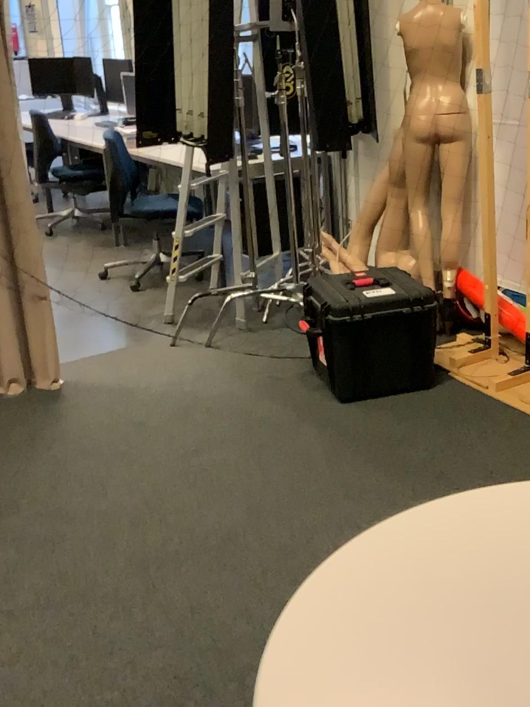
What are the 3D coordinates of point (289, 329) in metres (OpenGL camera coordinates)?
(0.13, 0.13, -4.59)

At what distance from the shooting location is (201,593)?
2.54 metres

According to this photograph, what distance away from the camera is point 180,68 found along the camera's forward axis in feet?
13.3

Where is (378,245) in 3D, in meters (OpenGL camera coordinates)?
(0.57, 0.55, -4.49)

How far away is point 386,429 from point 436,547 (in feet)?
6.78

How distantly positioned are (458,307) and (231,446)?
140cm

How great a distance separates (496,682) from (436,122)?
3.32 meters

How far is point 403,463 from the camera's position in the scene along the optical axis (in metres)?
3.17

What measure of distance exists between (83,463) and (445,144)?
2.14 meters

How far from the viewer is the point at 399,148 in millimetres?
4256

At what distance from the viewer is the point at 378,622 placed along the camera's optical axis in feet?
4.03

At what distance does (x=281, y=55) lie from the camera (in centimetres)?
455

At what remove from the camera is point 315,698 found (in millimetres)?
1099

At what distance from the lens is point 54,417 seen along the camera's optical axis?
3.76 m

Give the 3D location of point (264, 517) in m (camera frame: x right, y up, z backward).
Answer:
(0.00, -0.52, -2.90)

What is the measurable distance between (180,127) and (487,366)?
179cm

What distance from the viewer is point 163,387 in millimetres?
3973
